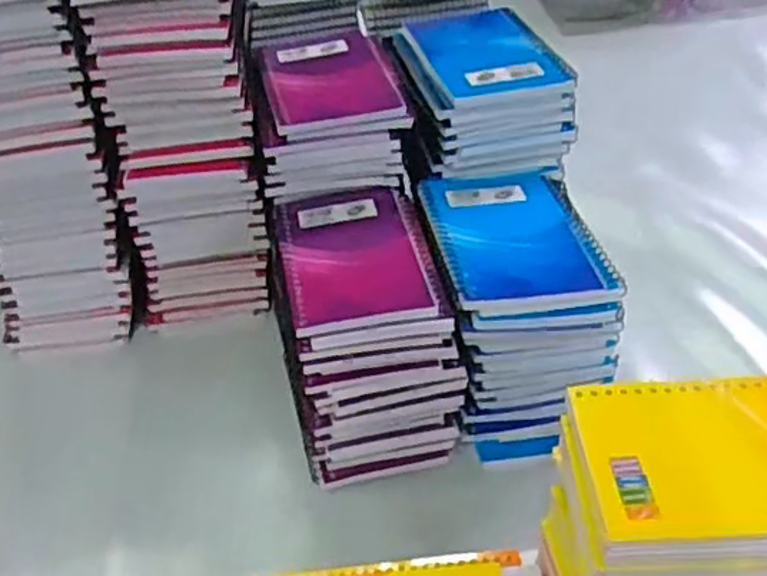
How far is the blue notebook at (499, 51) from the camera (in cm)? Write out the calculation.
Edge pixels: (399, 32), (576, 85)
True size ≈ 12.9 cm
Size in pixels = √((576 − 399)² + (85 − 32)²) = 185 px
Focal length ≈ 840 px
Distance from the camera = focal length × true size ÷ size in pixels = 840 × 12.9 ÷ 185 = 58.6 cm
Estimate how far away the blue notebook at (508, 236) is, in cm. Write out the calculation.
Edge pixels: (419, 184), (622, 298)
True size ≈ 14.3 cm
Size in pixels = √((622 − 419)² + (298 − 184)²) = 233 px
Distance from the camera = focal length × true size ÷ size in pixels = 840 × 14.3 ÷ 233 = 51.6 cm
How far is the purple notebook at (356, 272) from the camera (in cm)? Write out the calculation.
Edge pixels: (282, 272), (425, 245)
True size ≈ 8.9 cm
Size in pixels = √((425 − 282)² + (272 − 245)²) = 146 px
Distance from the camera = focal length × true size ÷ size in pixels = 840 × 8.9 ÷ 146 = 51.2 cm
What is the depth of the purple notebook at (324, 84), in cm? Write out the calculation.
Edge pixels: (265, 97), (393, 72)
True size ≈ 8.9 cm
Size in pixels = √((393 − 265)² + (97 − 72)²) = 130 px
Distance from the camera = focal length × true size ÷ size in pixels = 840 × 8.9 ÷ 130 = 57.5 cm
